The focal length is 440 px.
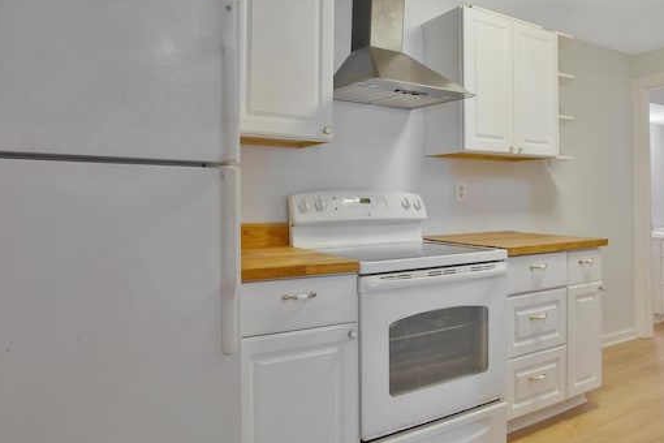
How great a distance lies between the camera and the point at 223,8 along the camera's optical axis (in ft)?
3.93

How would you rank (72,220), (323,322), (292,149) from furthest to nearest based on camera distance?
1. (292,149)
2. (323,322)
3. (72,220)

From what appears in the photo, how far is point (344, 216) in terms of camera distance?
7.04 feet

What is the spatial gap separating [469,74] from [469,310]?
1.21m

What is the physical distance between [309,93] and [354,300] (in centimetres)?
89

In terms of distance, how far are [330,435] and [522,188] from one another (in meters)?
2.15

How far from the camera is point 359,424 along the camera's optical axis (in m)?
1.65

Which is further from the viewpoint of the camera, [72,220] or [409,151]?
[409,151]

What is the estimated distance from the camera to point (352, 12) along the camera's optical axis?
222 centimetres

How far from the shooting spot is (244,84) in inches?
68.1

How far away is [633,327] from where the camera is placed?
12.0 ft

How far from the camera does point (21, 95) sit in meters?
0.99

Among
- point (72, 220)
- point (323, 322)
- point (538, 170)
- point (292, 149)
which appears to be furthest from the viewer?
point (538, 170)

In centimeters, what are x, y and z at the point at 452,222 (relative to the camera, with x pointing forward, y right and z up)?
(267, 72, 0)

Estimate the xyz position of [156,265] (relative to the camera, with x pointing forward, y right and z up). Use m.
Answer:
(1.14, -0.45, -0.11)

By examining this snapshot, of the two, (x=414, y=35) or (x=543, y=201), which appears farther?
(x=543, y=201)

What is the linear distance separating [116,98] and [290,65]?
902 millimetres

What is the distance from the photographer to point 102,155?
1069 mm

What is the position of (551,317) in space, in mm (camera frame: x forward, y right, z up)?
(2271, 1104, -479)

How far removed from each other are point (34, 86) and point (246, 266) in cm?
76

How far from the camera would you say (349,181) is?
2.30 meters

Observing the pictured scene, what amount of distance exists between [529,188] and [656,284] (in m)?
2.11
